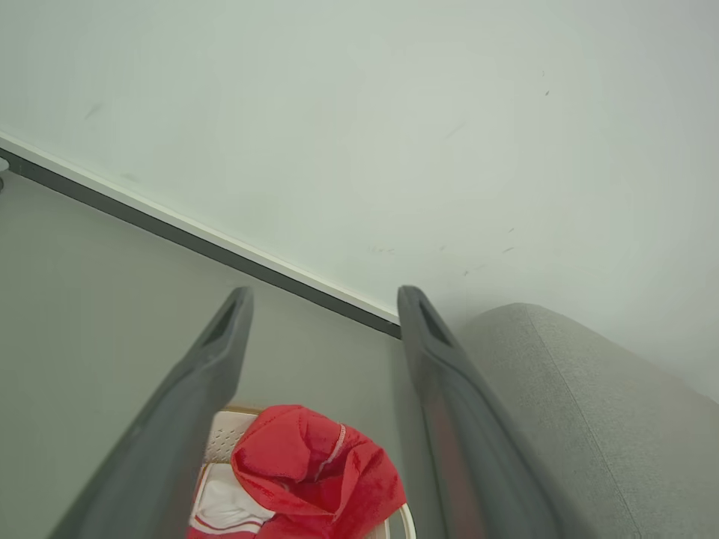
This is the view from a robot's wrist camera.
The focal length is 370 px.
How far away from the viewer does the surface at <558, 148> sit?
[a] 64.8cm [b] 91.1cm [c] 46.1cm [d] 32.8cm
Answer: a
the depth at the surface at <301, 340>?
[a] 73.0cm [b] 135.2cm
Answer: a
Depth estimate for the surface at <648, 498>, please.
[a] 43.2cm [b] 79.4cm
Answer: a
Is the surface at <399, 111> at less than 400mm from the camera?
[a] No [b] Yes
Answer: a
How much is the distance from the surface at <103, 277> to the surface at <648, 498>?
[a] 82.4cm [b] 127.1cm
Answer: a
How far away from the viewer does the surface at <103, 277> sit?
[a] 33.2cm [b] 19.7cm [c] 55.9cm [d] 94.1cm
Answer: c
